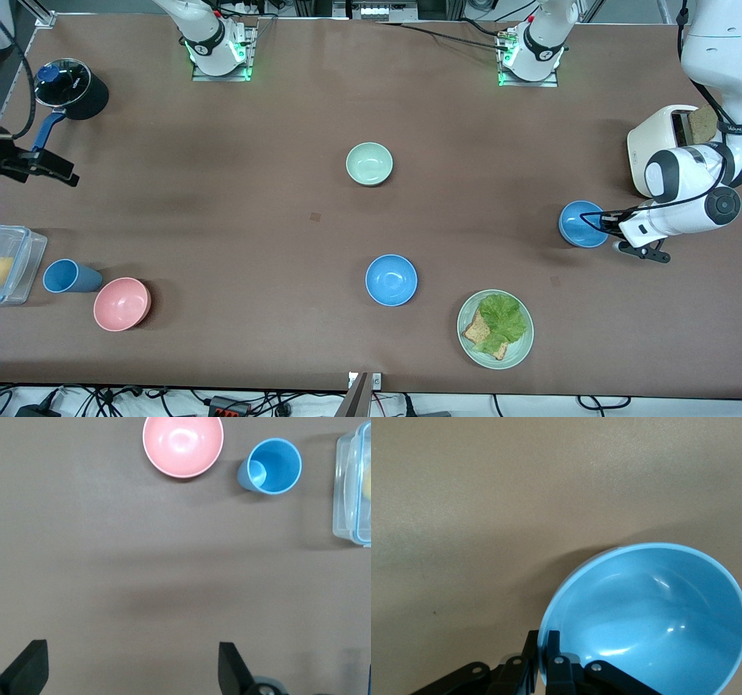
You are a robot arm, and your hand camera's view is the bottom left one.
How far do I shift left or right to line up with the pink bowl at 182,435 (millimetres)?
About 64 millimetres to the right, I think.

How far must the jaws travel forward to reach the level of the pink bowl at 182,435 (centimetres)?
That'd be 38.2 centimetres.

